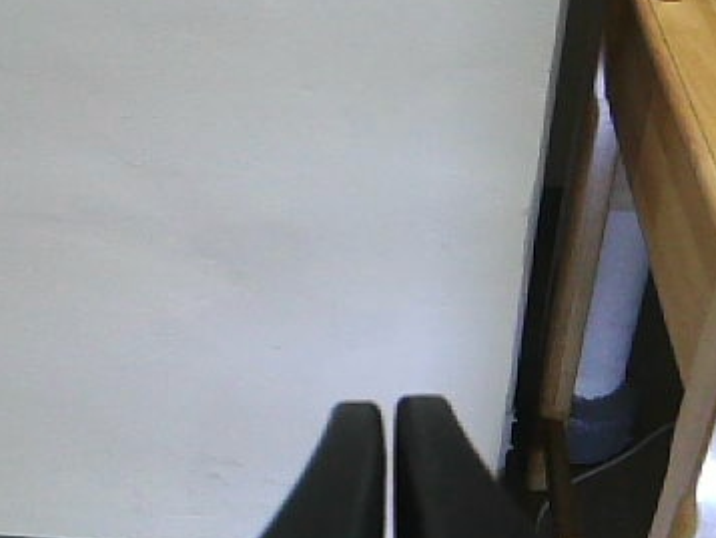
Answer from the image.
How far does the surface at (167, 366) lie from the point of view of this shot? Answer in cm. around 91.4 cm
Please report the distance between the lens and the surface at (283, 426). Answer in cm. around 95.5 cm
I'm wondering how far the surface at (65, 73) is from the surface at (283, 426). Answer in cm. around 39.4 cm
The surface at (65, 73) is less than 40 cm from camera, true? no
